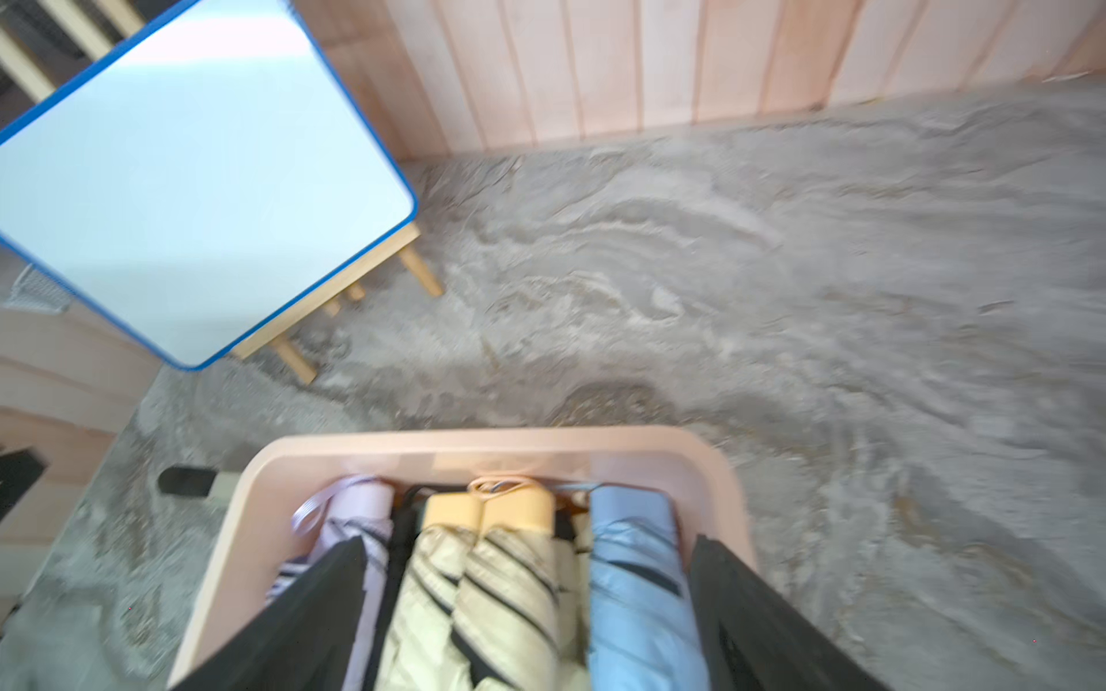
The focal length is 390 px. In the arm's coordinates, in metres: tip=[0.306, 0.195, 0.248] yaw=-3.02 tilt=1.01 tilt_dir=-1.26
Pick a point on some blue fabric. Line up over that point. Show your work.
Blue fabric: pixel (643, 653)
Spot straight below the gripper: (610, 571)
Offset right in the picture ~ 0.014 m
Offset up in the picture ~ -0.034 m
Picture right, in the arm's axes = (cos(yaw), sin(yaw)) = (cos(-3.02), sin(-3.02)) = (-0.993, -0.121)
Picture up, in the arm's axes = (-sin(yaw), cos(yaw)) = (0.121, -0.993)
Move = offset right * picture right + offset up * picture up = 0.014 * (-0.993, -0.121) + (-0.034) * (0.121, -0.993) = (-0.018, 0.032) m
Goal = tip + move = (0.306, 0.195) + (-0.018, 0.032) = (0.288, 0.227) m
Length of the move = sqrt((-0.018)**2 + 0.032**2) = 0.037 m
Lined up already (within 0.02 m)? 0.037 >= 0.02, so no
